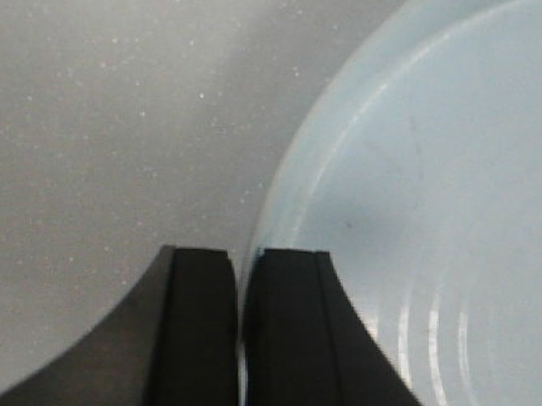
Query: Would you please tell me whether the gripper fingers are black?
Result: Yes, they are black.
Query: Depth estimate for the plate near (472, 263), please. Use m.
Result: Maybe 0.140 m.
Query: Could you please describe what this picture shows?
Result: A close-up view of two black gripper fingers at the rim of a pale, round, dish-like object resting on a grey speckled surface.
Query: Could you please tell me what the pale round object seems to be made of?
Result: Possibly plastic or ceramic
